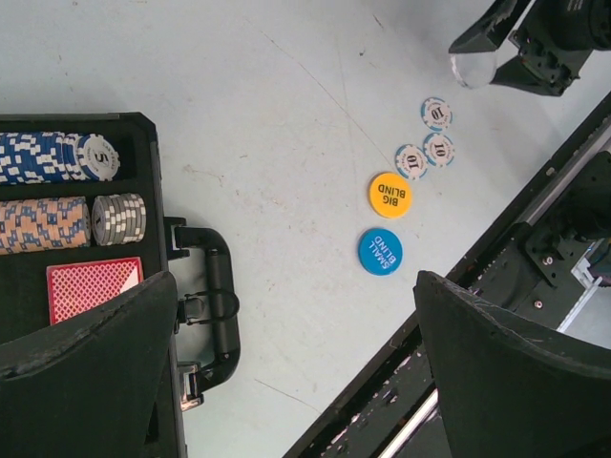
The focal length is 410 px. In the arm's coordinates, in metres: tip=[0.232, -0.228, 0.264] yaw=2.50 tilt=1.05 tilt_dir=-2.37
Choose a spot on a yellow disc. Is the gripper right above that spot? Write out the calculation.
Yellow disc: pixel (390, 191)
Going straight down, the gripper lands at: (227, 286)
Error right in the image ≈ 0.175 m
Error up in the image ≈ 0.103 m
Image right, in the arm's axes = (cos(yaw), sin(yaw)) = (cos(2.50), sin(2.50)) = (-0.801, 0.598)
Image up, in the arm's axes = (-sin(yaw), cos(yaw)) = (-0.598, -0.801)
Move = error right × image right + error up × image up = 0.175 × (-0.801, 0.598) + 0.103 × (-0.598, -0.801) = (-0.202, 0.022) m
New position = tip + move = (0.232, -0.228) + (-0.202, 0.022) = (0.030, -0.206) m
Length of the move = √((-0.202)² + 0.022²) = 0.203 m
Lined up (within 0.02 m)? 0.203 ≥ 0.02, so no
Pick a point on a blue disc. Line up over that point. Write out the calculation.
Blue disc: pixel (379, 247)
Going straight down, the gripper lands at: (227, 286)
Error right in the image ≈ 0.160 m
Error up in the image ≈ 0.042 m
Image right, in the arm's axes = (cos(yaw), sin(yaw)) = (cos(2.50), sin(2.50)) = (-0.801, 0.598)
Image up, in the arm's axes = (-sin(yaw), cos(yaw)) = (-0.598, -0.801)
Move = error right × image right + error up × image up = 0.160 × (-0.801, 0.598) + 0.042 × (-0.598, -0.801) = (-0.153, 0.062) m
New position = tip + move = (0.232, -0.228) + (-0.153, 0.062) = (0.079, -0.166) m
Length of the move = √((-0.153)² + 0.062²) = 0.165 m
Already lined up (within 0.02 m)? 0.165 ≥ 0.02, so no
